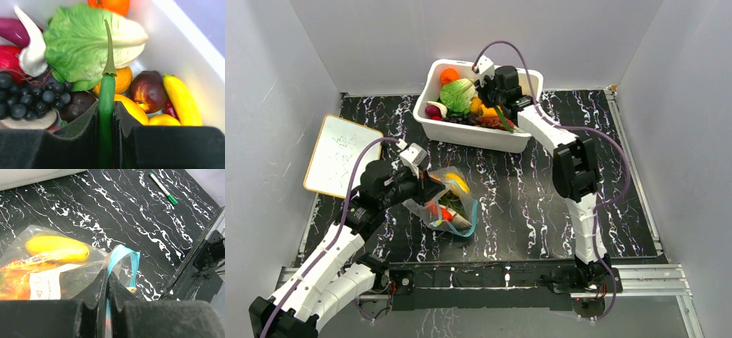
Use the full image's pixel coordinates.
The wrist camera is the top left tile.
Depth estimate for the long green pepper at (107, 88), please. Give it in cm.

12.6

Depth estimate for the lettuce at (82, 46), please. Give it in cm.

22.9

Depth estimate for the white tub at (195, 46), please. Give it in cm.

21.7

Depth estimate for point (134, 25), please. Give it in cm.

25.6

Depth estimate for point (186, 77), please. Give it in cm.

26.1

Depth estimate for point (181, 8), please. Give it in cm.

24.0

